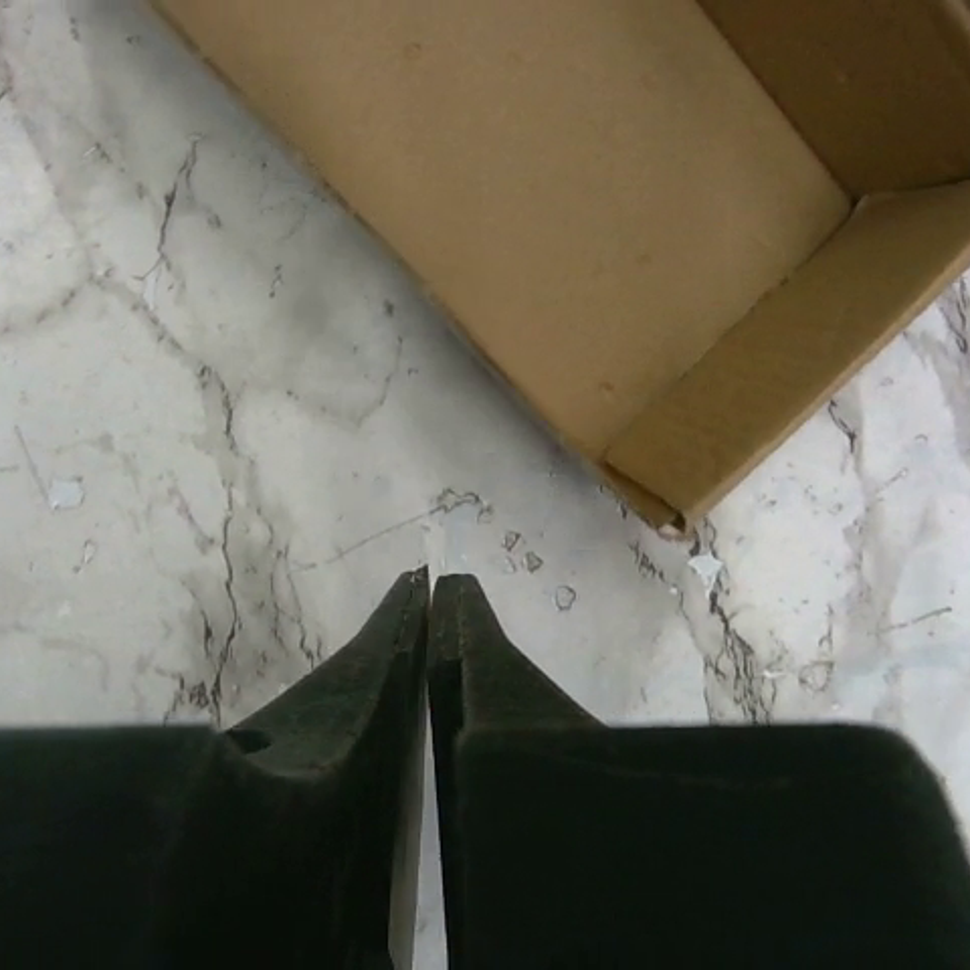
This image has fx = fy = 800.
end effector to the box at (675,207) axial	8.5 cm
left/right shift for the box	right by 5.6 cm
